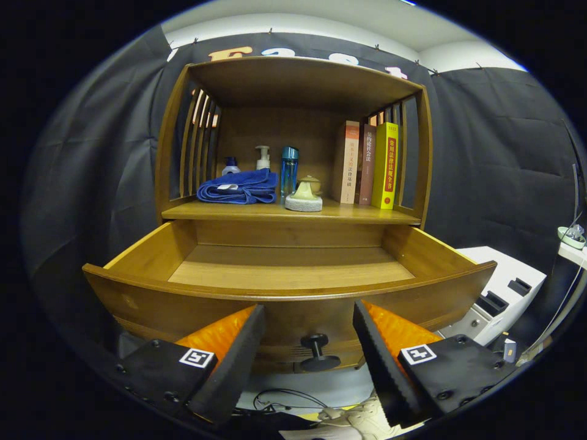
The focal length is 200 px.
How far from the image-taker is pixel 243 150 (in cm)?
67.1

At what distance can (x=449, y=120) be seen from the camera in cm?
85.3

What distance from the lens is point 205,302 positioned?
14.2cm

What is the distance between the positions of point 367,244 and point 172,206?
50.6 cm

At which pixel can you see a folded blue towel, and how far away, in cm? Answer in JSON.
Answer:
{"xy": [239, 186], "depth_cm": 46.9}

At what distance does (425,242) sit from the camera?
0.349 m

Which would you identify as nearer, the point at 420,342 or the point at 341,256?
the point at 420,342

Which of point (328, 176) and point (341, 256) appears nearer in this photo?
point (341, 256)

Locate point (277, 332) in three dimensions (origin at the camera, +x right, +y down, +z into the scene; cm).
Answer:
(-1.6, 11.5, 15.2)

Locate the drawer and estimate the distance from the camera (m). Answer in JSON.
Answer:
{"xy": [288, 302], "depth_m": 0.145}

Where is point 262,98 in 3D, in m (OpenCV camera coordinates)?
(-0.114, -0.472, 0.552)

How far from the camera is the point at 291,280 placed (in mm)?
357

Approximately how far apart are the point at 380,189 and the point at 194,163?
1.711 feet

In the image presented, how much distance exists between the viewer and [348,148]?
0.526m

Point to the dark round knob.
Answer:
(317, 351)

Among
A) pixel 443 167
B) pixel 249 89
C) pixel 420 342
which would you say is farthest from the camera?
pixel 443 167

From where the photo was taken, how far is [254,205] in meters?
0.447

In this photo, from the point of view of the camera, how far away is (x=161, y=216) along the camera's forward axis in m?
0.334

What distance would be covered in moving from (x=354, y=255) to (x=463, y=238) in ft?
3.778

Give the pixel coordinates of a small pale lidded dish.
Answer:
(314, 184)

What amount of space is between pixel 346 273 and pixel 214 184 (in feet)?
1.255
